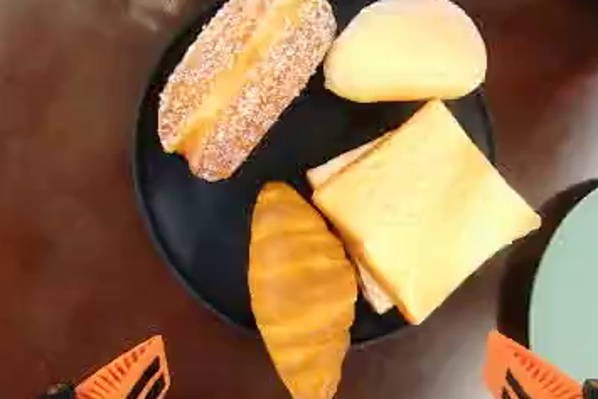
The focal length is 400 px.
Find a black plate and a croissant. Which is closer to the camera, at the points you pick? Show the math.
Black plate: pixel (196, 218), depth ~ 26.4 cm
Croissant: pixel (304, 290), depth ~ 23.1 cm
Depths: 23.1 < 26.4
Closer: croissant
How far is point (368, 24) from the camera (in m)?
0.242
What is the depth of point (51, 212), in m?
0.251
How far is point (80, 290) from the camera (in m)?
0.255
